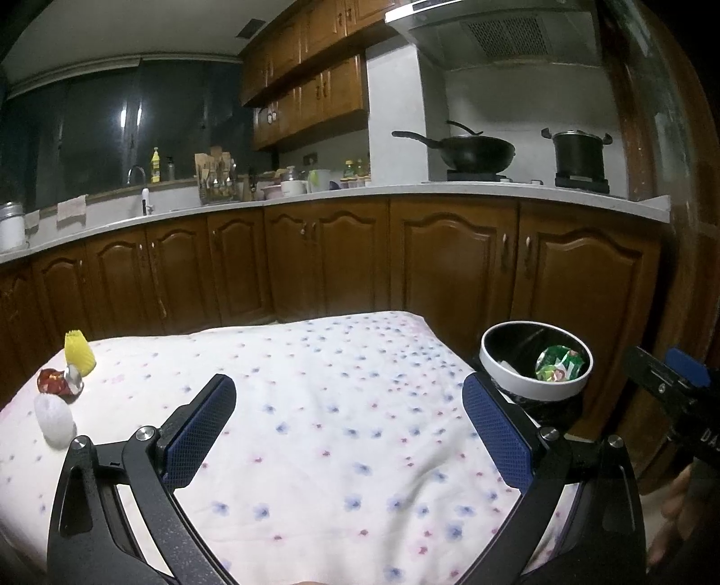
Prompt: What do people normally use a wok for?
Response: A wok is normally used for frying and stir-frying food.

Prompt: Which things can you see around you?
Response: I can see a flowered cloth, a few small crumpled items, a bin, wooden cabinets, a wok, a pot and a range hood.

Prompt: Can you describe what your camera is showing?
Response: My gripper is over a table covered in a white floral cloth, in a kitchen with wooden cabinets and a bin beside the table.

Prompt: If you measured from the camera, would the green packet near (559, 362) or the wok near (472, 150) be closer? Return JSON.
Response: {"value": "green packet"}

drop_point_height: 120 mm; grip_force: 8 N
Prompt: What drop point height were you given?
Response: The drop point height I was given is 120 mm.

